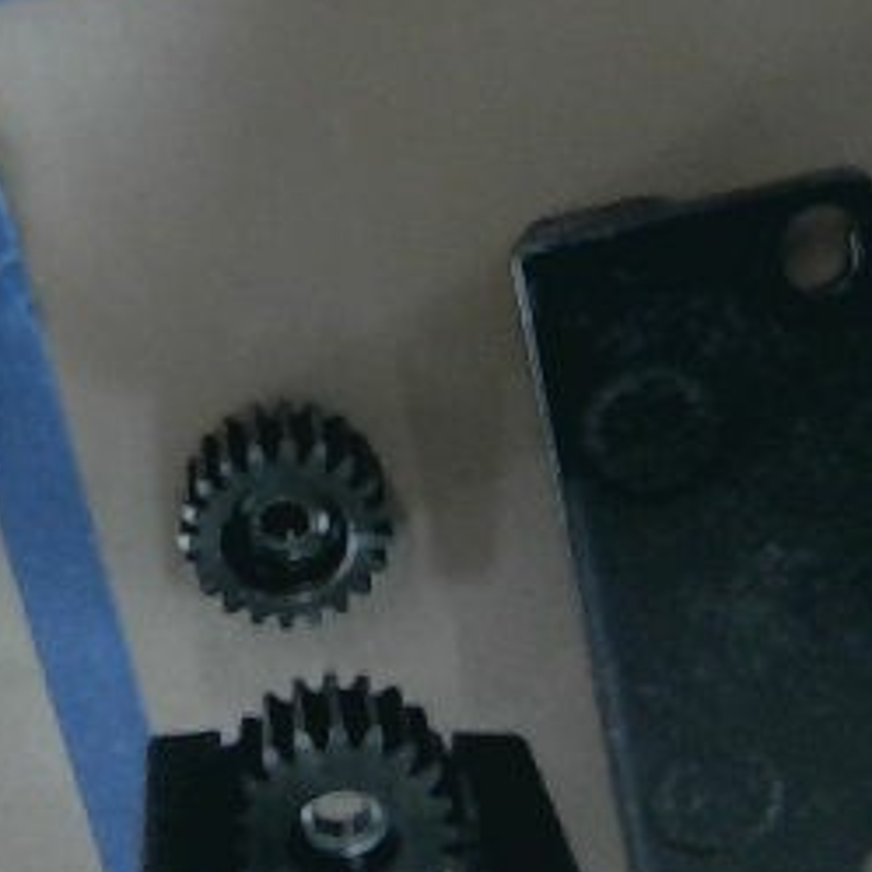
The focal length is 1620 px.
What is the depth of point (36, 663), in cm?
18.1
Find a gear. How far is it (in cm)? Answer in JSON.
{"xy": [288, 513], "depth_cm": 16.9}
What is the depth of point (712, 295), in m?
0.157
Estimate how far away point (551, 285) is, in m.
0.156
